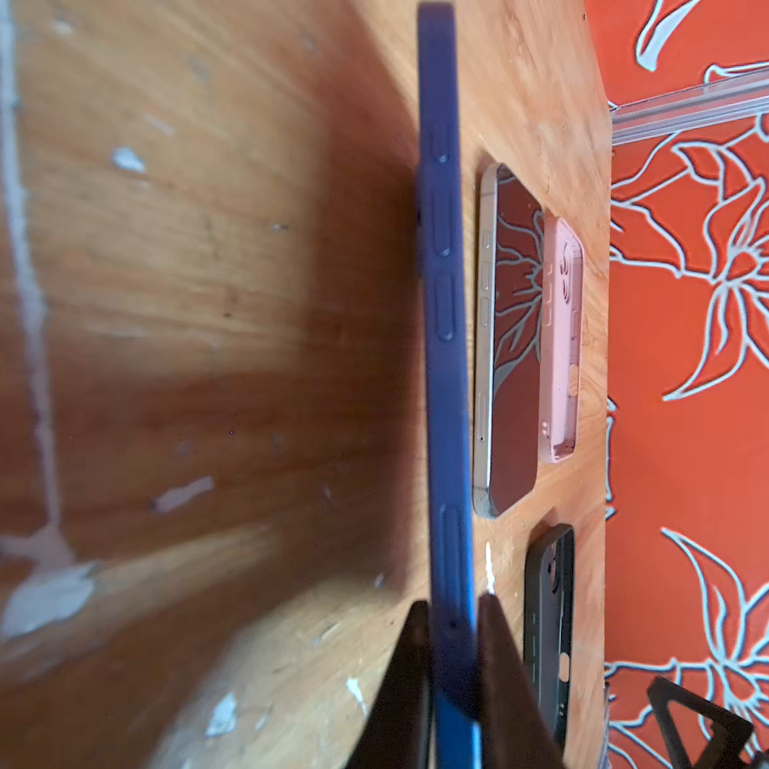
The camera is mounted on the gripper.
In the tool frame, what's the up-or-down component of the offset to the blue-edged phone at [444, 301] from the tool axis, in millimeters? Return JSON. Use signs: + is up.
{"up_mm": 63}
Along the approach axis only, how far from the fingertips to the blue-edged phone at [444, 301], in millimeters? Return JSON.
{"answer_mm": 16}
